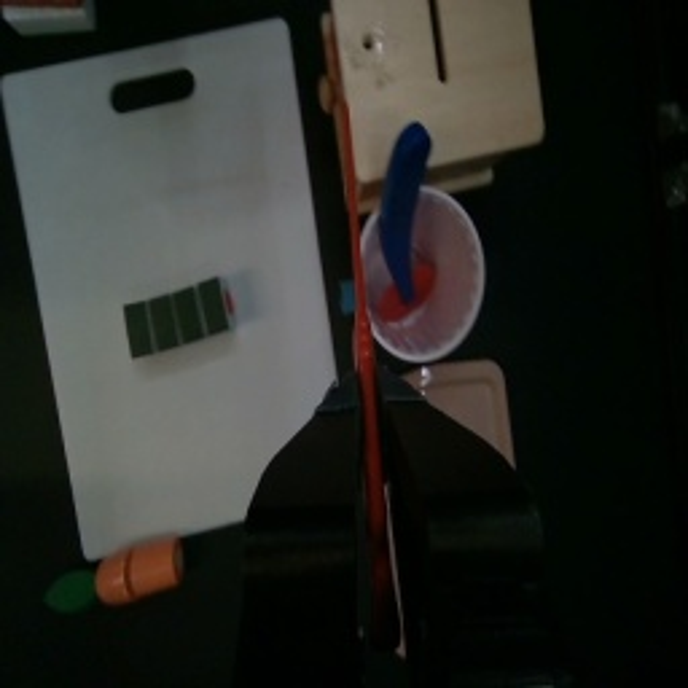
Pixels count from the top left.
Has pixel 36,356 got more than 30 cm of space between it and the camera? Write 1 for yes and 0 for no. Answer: 1
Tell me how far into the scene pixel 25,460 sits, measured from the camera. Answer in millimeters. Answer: roughly 412 mm
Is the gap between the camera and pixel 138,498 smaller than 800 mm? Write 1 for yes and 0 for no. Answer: 1
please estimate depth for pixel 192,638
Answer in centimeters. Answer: roughly 41.8 cm
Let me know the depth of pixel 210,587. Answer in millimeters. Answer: roughly 419 mm
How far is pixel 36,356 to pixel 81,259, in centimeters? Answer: roughly 8.4 cm
